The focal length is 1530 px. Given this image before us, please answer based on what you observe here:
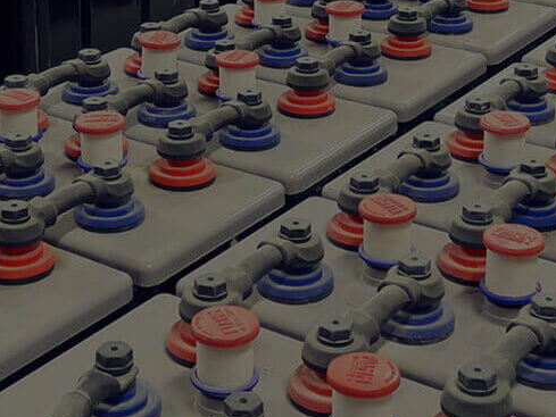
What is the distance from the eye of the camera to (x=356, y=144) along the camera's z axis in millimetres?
1909

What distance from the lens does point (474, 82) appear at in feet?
7.48

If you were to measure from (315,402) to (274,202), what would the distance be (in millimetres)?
470

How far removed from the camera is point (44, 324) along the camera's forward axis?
1.39 meters

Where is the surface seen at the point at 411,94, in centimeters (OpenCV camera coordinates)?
(17, -15, 207)

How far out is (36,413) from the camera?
128 cm

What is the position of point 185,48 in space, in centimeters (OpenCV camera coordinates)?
(-13, -23, 225)

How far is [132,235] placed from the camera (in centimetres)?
159

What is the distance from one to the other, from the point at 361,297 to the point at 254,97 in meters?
0.42

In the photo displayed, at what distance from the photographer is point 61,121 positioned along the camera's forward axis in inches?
75.1

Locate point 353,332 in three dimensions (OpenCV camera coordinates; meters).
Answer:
(0.06, 0.10, 1.33)

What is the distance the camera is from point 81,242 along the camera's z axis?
61.7 inches

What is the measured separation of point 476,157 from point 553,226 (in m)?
0.21

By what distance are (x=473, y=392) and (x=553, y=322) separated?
183mm

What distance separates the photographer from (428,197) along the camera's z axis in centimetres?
175

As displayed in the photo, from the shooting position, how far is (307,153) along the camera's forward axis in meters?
1.84

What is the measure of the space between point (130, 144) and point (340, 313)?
1.58 ft
